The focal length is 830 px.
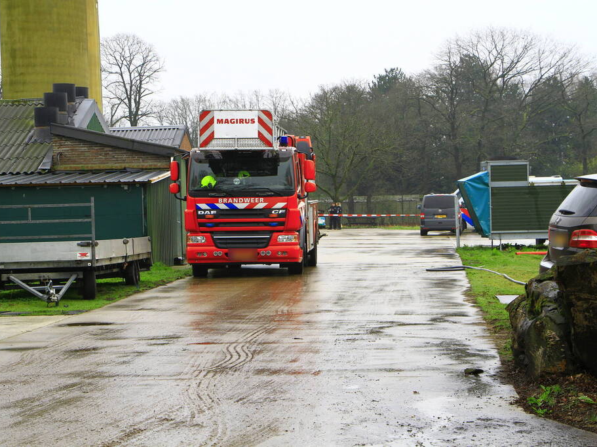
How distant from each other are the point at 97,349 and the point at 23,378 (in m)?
1.52

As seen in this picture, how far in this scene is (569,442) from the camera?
520cm

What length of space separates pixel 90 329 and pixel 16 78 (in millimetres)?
28153

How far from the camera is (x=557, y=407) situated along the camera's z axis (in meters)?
5.99

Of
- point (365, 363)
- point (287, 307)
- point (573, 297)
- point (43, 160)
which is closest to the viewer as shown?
point (573, 297)

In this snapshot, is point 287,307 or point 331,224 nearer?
point 287,307

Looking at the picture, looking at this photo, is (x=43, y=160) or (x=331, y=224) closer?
(x=43, y=160)

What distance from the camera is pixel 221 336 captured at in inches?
385

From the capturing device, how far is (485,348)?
8.47 meters

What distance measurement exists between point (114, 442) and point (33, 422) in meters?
0.89

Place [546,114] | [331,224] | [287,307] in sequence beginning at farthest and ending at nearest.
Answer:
[546,114]
[331,224]
[287,307]

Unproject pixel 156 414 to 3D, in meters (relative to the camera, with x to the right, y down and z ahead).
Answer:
(-1.04, 1.40, 6.06)

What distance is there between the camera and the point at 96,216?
61.5 ft

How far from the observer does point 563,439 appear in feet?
17.3

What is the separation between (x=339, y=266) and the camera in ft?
69.0

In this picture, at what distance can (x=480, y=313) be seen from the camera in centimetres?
1127

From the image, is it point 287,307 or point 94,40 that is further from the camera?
point 94,40

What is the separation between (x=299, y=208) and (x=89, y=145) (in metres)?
8.20

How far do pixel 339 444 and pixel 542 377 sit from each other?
220 centimetres

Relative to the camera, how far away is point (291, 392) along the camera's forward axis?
6.71 metres

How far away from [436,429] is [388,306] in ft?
22.2

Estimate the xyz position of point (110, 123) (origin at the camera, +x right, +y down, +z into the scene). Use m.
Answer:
(-15.17, -8.08, 66.73)

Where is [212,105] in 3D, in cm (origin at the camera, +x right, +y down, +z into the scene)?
(-828, -1138, 7989)
